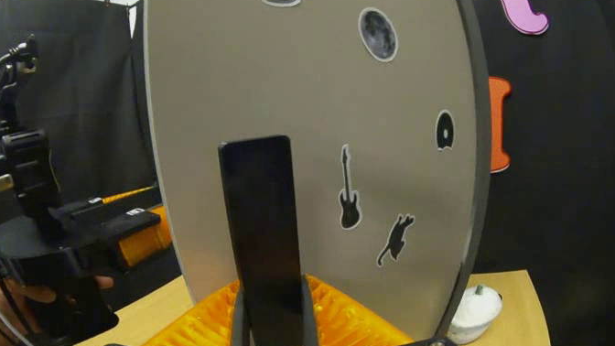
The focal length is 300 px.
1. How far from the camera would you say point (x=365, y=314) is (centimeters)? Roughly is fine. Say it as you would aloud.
eleven centimetres
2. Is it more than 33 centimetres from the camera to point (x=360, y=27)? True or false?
false
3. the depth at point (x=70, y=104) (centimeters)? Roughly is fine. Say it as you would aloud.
seventy centimetres
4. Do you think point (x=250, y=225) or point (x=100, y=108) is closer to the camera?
point (x=250, y=225)
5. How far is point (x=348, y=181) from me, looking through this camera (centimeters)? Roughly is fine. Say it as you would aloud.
eighteen centimetres
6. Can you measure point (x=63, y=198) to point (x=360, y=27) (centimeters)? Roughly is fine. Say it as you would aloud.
one hundred five centimetres
